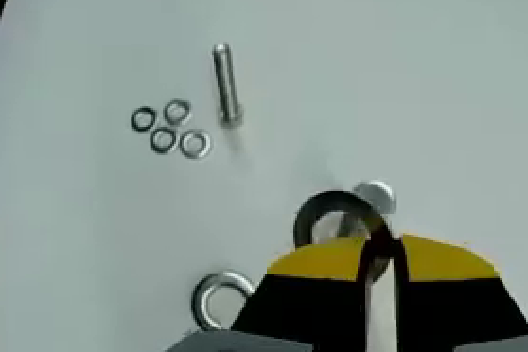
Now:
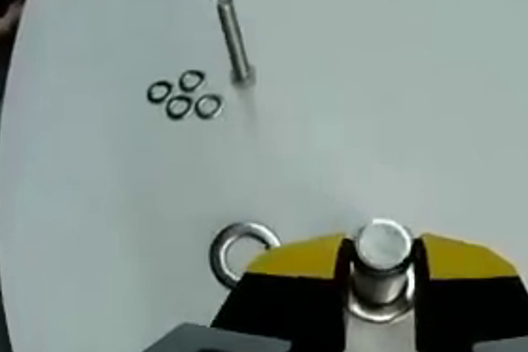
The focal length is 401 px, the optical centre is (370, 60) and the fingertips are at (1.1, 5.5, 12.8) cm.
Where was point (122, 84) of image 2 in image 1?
[106, 99]
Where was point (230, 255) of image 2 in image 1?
[211, 304]
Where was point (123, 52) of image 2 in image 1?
[109, 62]
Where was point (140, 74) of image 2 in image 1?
[125, 95]
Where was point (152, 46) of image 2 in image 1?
[139, 63]
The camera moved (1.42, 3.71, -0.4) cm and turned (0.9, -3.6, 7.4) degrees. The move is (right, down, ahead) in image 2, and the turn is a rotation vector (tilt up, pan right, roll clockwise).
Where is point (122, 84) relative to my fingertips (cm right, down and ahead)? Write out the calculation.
Same point in image 1: (106, 99)
Lens distortion: too large to triangulate
Estimated depth: about 24.1 cm
Right of the camera: about -17.4 cm
Down from the camera: about 1.6 cm
Offset = (right, down, depth) - fingertips = (-17.4, 1.6, 24.1) - (1.1, 5.5, 12.8) = (-18.5, -3.9, 11.3) cm
Would the fingertips close on that exact spot? no
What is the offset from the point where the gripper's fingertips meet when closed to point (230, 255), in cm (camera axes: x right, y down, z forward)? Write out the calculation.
Same point in image 1: (211, 304)
Lens distortion: too large to triangulate
Estimated depth: about 16.5 cm
Right of the camera: about -6.6 cm
Down from the camera: about 9.2 cm
Offset = (right, down, depth) - fingertips = (-6.6, 9.2, 16.5) - (1.1, 5.5, 12.8) = (-7.7, 3.7, 3.7) cm
Would the fingertips close on that exact spot? no
